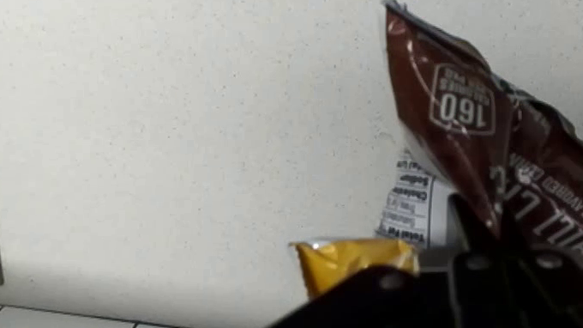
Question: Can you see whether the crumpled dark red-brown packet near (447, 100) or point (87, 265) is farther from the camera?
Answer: point (87, 265)

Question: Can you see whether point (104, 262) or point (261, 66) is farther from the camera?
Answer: point (104, 262)

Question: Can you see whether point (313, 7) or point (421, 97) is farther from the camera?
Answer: point (313, 7)

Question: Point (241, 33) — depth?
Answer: about 73.1cm

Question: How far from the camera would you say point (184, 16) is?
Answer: about 73.7cm

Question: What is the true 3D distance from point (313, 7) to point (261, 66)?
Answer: about 9.4cm

